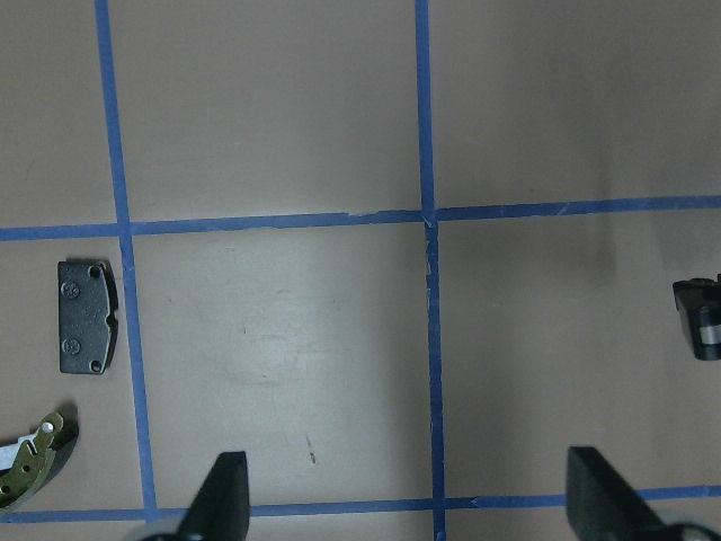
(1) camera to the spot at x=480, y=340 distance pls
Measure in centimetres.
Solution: Around 42.0 centimetres
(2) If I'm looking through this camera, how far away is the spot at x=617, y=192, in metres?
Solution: Around 0.406 metres
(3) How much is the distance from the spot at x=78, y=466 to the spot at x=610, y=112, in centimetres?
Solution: Around 51.5 centimetres
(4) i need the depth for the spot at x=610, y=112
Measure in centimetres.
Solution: Around 39.9 centimetres
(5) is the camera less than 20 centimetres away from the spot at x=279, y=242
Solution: No
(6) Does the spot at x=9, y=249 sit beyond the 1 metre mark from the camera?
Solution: No
